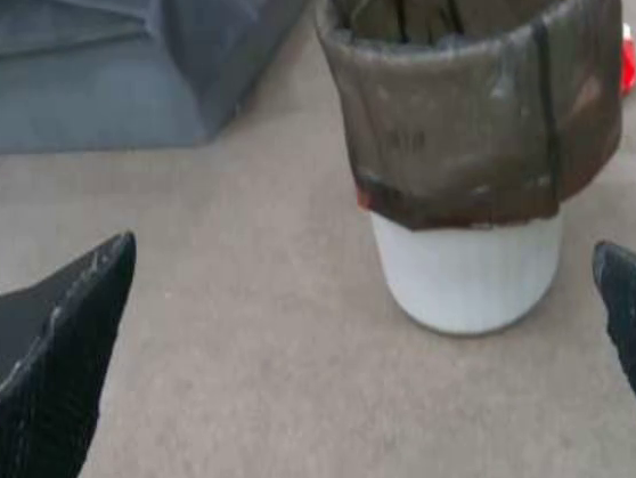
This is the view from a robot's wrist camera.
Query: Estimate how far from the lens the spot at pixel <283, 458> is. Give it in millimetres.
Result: Roughly 551 mm.
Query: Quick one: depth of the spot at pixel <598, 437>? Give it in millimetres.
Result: Roughly 486 mm.
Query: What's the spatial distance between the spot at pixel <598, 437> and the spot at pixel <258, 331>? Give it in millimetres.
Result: Roughly 370 mm.
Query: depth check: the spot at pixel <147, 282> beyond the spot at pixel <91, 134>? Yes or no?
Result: No.
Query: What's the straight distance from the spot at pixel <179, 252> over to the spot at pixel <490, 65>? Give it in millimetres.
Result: Roughly 534 mm.
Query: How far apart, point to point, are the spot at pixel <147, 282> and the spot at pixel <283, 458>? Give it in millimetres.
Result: Roughly 344 mm.
